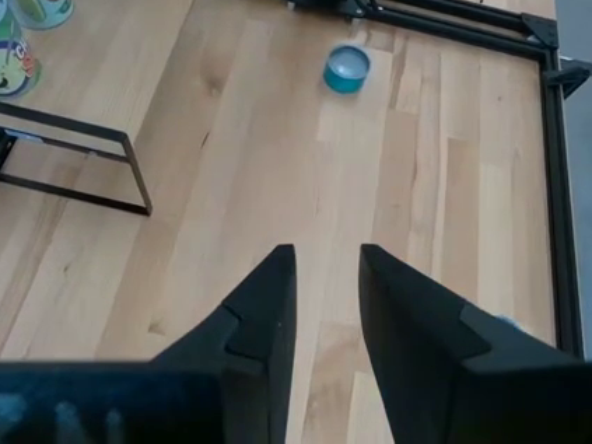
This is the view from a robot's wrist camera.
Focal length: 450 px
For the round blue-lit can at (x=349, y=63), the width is 0.061 meters.
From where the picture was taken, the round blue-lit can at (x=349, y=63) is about 0.665 meters away.
